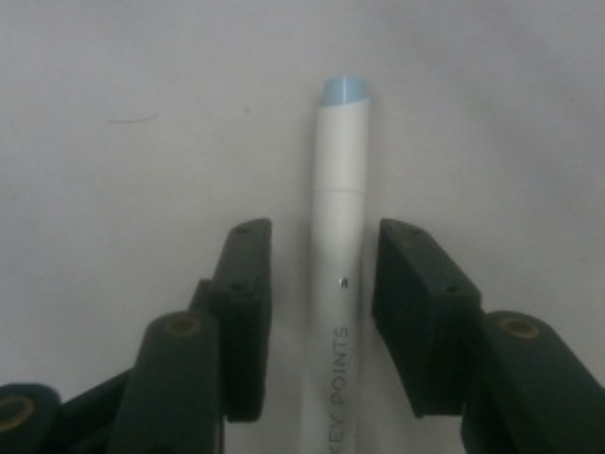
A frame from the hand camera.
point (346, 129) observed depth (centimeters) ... 10
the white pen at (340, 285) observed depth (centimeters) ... 10
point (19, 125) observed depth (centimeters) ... 12
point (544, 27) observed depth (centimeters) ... 12
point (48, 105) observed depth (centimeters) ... 12
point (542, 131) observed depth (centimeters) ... 11
